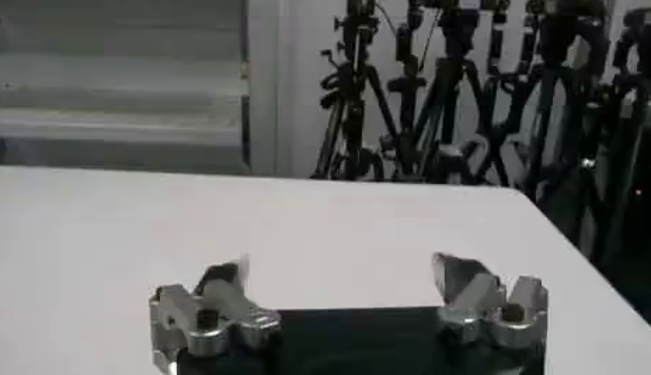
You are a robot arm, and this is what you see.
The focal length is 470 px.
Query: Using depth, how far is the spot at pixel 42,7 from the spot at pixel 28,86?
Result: 0.25 m
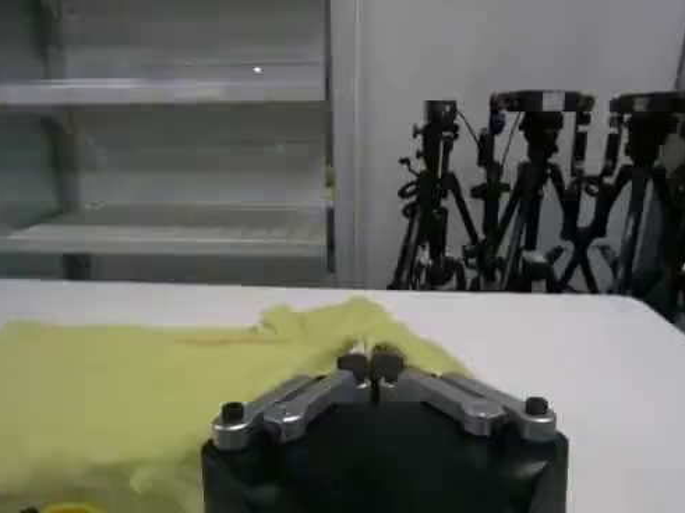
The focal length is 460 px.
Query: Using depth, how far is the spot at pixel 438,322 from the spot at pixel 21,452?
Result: 0.41 m
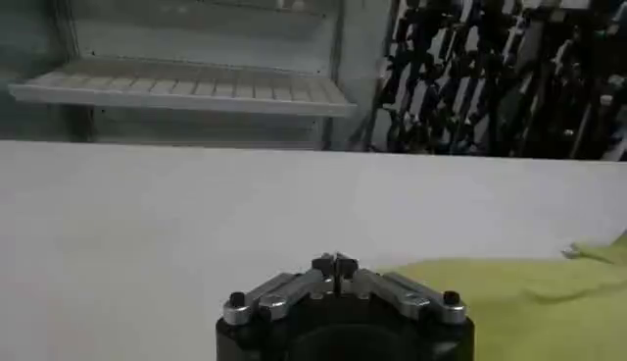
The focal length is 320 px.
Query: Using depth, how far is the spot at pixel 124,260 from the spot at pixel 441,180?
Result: 0.42 m
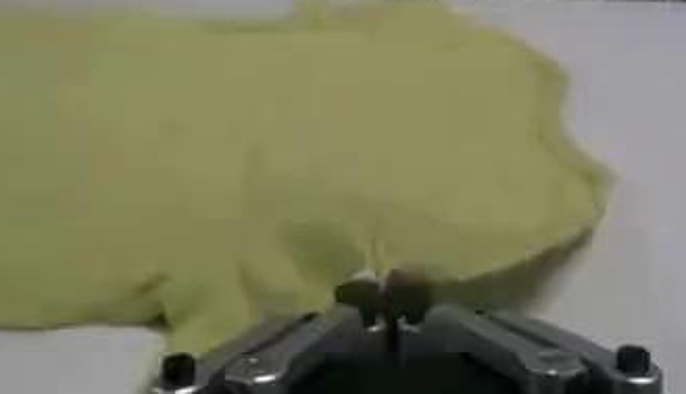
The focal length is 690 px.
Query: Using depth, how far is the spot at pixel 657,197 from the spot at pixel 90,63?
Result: 0.44 m
